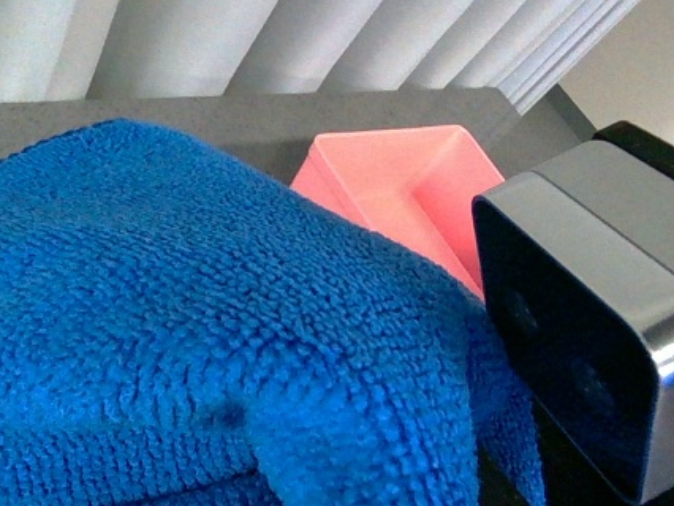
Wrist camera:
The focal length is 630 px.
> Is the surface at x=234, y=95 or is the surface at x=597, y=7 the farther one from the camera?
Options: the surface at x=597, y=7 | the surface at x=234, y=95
the surface at x=597, y=7
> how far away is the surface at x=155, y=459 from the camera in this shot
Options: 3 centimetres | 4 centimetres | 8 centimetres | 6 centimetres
8 centimetres
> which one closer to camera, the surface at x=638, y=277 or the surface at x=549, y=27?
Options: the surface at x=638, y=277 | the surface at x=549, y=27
the surface at x=638, y=277
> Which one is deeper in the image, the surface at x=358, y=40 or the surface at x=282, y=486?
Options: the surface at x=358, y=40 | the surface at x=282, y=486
the surface at x=358, y=40
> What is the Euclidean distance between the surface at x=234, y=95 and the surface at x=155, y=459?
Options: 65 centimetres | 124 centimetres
65 centimetres
